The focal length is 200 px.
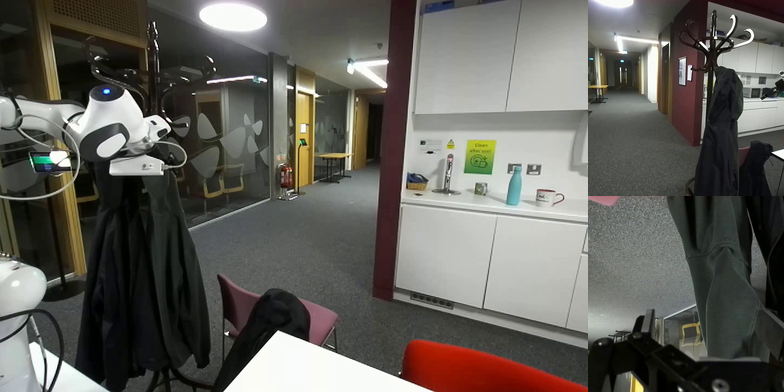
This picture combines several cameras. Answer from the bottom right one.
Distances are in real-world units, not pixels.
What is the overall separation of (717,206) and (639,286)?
290.7 centimetres

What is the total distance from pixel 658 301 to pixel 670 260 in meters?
1.525

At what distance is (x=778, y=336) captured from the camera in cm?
13.7

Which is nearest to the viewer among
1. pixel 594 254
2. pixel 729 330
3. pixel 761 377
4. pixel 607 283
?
pixel 761 377

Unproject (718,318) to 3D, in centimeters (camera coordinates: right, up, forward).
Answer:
(4.7, -3.6, 29.1)

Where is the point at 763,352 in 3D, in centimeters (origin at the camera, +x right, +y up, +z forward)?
(10.8, -8.2, 28.2)

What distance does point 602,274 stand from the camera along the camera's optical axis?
9.021 ft

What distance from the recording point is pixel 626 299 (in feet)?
12.118

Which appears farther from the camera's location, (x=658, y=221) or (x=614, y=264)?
(x=614, y=264)

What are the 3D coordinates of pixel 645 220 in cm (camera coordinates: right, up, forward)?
(-38.2, 68.9, 181.8)

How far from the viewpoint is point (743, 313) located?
11.66 inches

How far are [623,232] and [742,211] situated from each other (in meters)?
1.747

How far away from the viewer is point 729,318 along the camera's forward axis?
0.954 feet

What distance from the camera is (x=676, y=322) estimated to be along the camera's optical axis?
5153mm

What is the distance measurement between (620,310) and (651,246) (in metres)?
2.492

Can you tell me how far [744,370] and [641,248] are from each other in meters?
2.271

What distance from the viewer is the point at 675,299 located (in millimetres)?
3791

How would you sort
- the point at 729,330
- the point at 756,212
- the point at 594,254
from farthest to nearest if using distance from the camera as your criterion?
1. the point at 594,254
2. the point at 756,212
3. the point at 729,330

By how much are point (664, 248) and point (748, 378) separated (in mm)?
2234

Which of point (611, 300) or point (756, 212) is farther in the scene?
point (611, 300)

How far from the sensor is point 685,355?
0.092 m

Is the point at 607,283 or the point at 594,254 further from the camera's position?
the point at 607,283

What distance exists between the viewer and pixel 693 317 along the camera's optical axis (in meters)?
4.754
